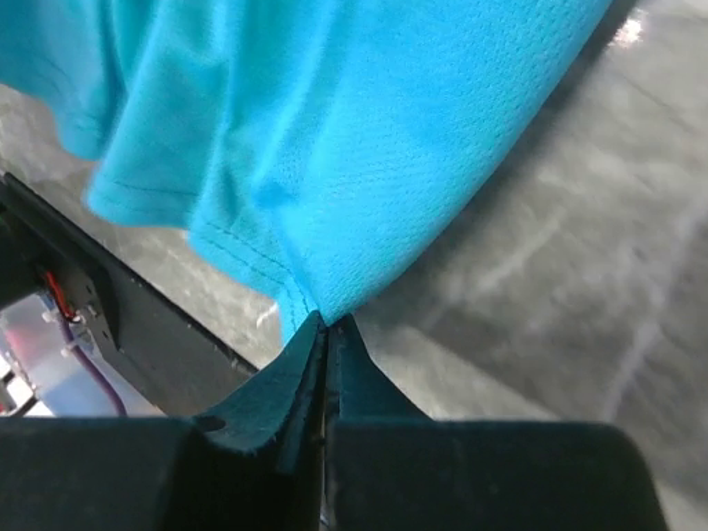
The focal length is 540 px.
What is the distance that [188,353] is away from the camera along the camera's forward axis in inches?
11.05

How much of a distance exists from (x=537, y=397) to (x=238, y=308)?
127 mm

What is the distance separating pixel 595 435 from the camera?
3.4cm

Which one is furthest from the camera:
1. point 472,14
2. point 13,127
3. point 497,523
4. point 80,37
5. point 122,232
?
point 13,127

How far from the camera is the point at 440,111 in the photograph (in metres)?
0.105

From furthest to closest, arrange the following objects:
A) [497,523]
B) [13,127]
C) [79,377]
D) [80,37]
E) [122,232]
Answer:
[79,377], [13,127], [122,232], [80,37], [497,523]

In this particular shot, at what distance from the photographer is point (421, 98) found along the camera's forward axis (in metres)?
0.107

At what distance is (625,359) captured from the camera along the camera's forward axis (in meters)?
0.112

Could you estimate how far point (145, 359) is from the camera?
1.087 ft

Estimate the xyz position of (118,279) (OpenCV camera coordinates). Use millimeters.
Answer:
(-130, 8, 298)

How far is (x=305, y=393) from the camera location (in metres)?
0.090

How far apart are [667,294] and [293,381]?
0.070 m

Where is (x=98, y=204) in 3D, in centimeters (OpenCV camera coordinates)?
(-8.5, -2.0, 17.8)

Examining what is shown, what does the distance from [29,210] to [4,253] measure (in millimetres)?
30

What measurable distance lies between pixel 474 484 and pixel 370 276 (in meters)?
0.099

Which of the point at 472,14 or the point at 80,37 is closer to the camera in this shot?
the point at 472,14

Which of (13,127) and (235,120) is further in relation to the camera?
(13,127)

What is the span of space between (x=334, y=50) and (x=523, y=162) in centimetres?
4.7

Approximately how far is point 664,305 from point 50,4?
20.5 centimetres

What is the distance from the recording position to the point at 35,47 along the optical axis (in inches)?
7.83

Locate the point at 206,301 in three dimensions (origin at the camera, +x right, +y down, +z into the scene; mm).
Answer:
(-65, 16, 239)

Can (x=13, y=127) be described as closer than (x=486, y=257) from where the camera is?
No

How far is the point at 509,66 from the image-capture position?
92mm
